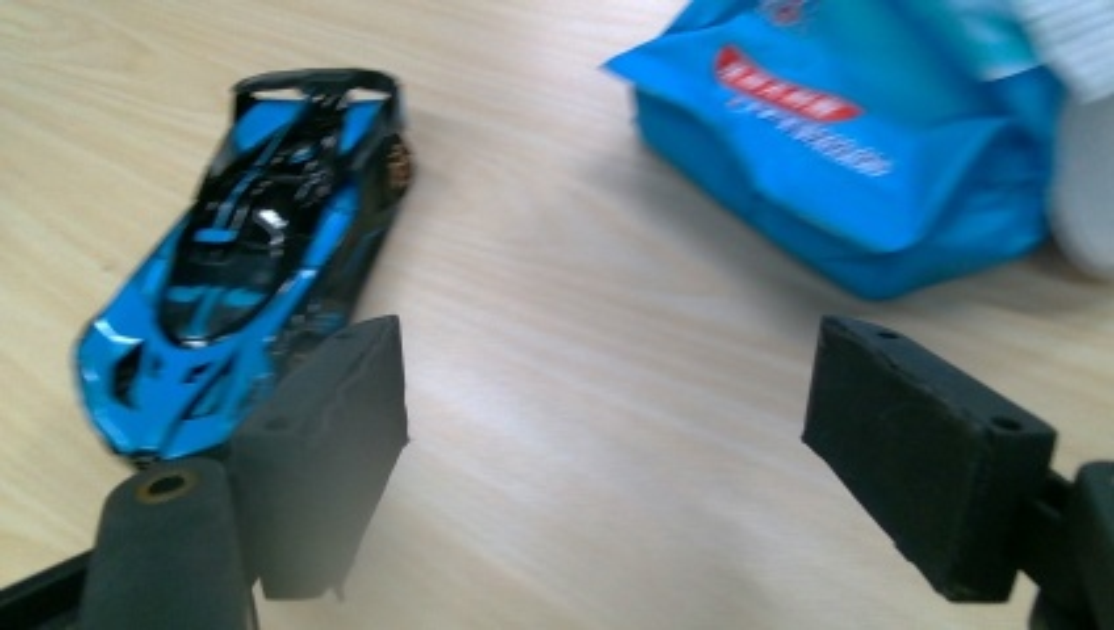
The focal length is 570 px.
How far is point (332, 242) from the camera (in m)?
0.177
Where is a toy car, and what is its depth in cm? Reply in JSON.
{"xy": [243, 292], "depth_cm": 16.6}
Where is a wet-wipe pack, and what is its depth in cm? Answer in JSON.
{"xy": [865, 137], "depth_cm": 16.2}
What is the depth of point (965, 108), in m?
0.152
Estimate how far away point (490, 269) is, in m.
0.196
